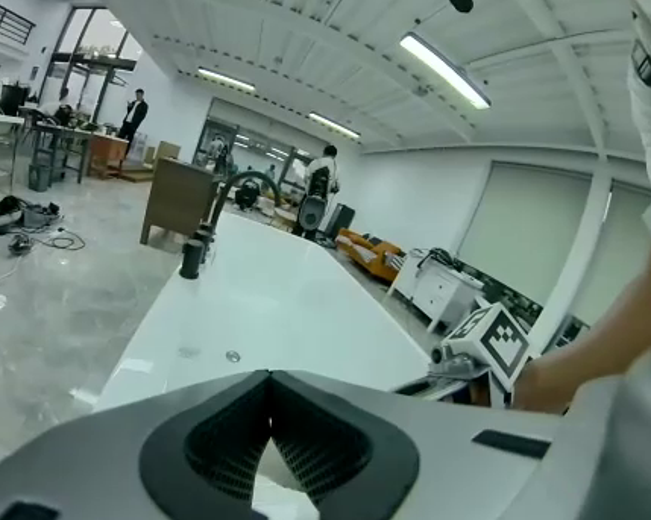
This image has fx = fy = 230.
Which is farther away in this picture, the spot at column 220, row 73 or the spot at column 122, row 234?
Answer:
spot at column 220, row 73
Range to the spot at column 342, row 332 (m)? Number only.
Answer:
0.62
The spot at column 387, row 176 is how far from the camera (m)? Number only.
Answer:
5.28
